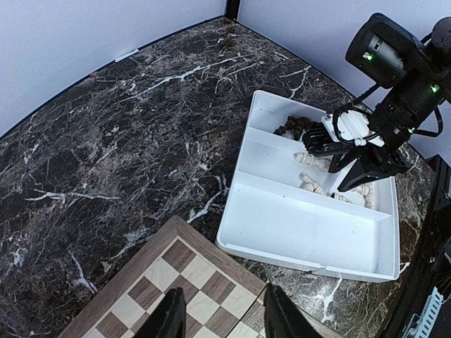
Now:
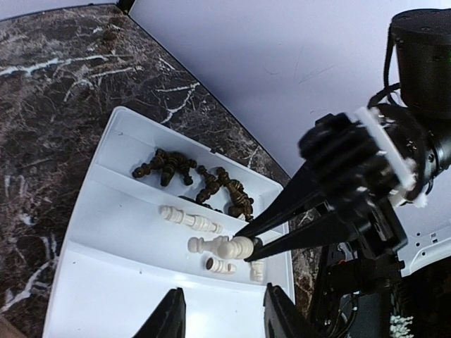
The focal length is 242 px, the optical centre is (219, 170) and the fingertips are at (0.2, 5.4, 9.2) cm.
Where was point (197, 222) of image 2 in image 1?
[322, 163]
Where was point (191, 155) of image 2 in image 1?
[313, 118]
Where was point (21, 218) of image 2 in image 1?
[200, 166]
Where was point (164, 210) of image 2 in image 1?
[298, 155]
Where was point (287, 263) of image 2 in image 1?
[393, 199]
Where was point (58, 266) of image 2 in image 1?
[229, 193]
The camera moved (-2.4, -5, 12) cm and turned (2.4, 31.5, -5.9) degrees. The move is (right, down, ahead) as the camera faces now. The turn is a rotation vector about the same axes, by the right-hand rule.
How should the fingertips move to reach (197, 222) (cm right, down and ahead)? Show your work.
Same point in image 1: (322, 163)
Lens distortion: small
Without the rotation = (322, 163) rotated by (-2.4, -31.5, 5.9) degrees = (183, 177)
Shift in y = 177 − 222 = -45 px
Pixels from centre = 177 − 170 = 7 px
Depth = (focal length × move down − pixels from centre × move ahead) ÷ shift = (242 × (-5) − 7 × 12) ÷ (-45) = (-1210 − 84) ÷ (-45) = -1294 ÷ (-45) = 28.8 cm
Right of the camera ≈ -2.6 cm
Down from the camera ≈ 6.4 cm
Offset = (right, down, depth) − fingertips = (-2.6, 6.4, 28.8) − (0.2, 5.4, 9.2) = (-2.8, 1.0, 19.6) cm
Between the fingers? no
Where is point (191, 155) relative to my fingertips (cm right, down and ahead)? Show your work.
Same point in image 1: (313, 118)
Lens distortion: too large to triangulate
Depth ≈ 32.1 cm
Right of the camera = (x − centre x) × depth ÷ focal length = (191 − 219) × 32.1 ÷ 242 = -3.7 cm
Down from the camera = (y − centre y) × depth ÷ focal length = (155 − 170) × 32.1 ÷ 242 = -2.0 cm
Offset = (right, down, depth) − fingertips = (-3.7, -2.0, 32.1) − (0.2, 5.4, 9.2) = (-3.9, -7.4, 22.9) cm
Between the fingers? no
